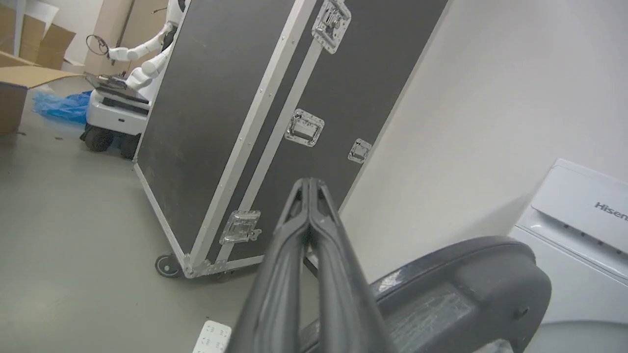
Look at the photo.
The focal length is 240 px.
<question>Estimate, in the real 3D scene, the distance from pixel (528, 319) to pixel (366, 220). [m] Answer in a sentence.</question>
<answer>The direct distance between pixel (528, 319) and pixel (366, 220) works out to 0.963 metres.</answer>
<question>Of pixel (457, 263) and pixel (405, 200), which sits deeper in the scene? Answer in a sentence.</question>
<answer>Depth comparison of pixel (457, 263) and pixel (405, 200): the farther is pixel (405, 200).</answer>
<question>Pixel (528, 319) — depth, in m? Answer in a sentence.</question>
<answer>In camera coordinates, pixel (528, 319) has a depth of 0.211 metres.</answer>
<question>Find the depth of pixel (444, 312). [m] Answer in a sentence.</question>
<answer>From the lens, pixel (444, 312) is about 0.141 metres away.</answer>
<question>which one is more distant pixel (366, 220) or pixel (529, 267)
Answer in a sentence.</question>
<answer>In terms of distance to the camera, between pixel (366, 220) and pixel (529, 267) the larger belongs to pixel (366, 220).</answer>
